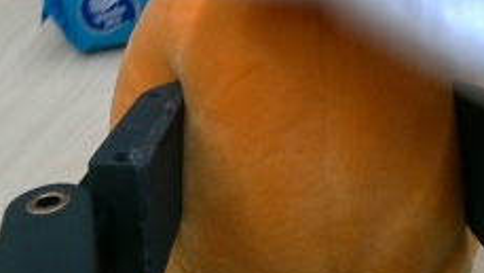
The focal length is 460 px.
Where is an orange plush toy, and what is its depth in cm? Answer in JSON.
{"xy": [324, 244], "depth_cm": 7.9}
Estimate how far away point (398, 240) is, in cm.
8.1
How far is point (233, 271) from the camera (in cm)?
8.3
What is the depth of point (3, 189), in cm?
21.7
